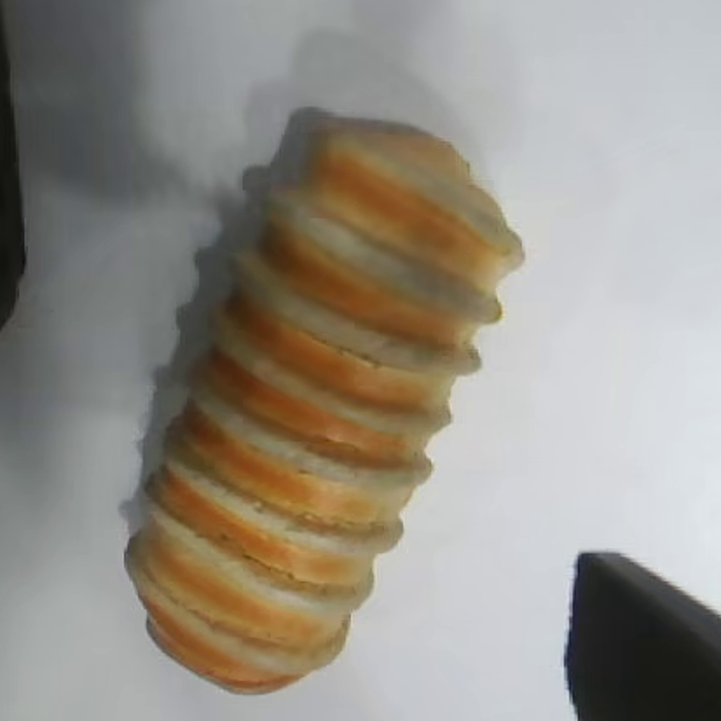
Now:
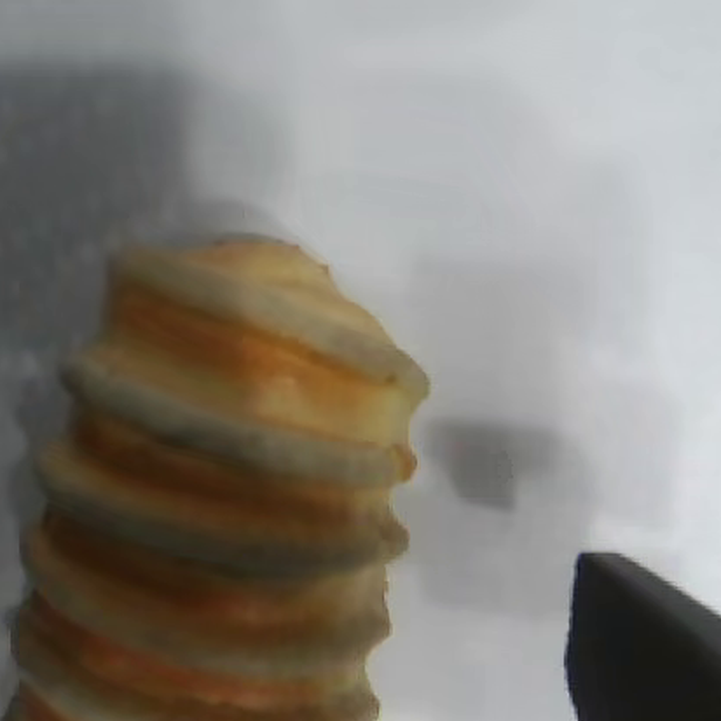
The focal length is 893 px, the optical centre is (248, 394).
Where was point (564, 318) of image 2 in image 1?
[602, 209]
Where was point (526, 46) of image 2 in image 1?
out of view
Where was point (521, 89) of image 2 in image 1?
[612, 26]
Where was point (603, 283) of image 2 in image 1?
[636, 187]
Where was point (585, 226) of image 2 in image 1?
[634, 141]
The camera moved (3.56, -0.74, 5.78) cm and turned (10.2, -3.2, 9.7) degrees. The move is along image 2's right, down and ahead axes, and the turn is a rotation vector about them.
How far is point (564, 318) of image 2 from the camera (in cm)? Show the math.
Match in image 1: (602, 209)
Lens distortion: small
With the camera's turn undone = (602, 209) rotated by (-10.2, 3.2, -9.7) degrees = (627, 307)
Disparity in x = 627 - 564 = 63 px
Pixels from centre = 627 - 248 = 379 px
Depth = (focal length * move right - pixels from centre * move ahead) / disparity = (893 * 3.56 - 379 * 5.78) / 63 = (3179.08 - 2190.62) / 63 = 988.46 / 63 = 15.7 cm
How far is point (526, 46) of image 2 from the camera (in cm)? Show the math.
Match in image 1: out of view, so can't triangulate
Depth by eye ≈ 15.9 cm
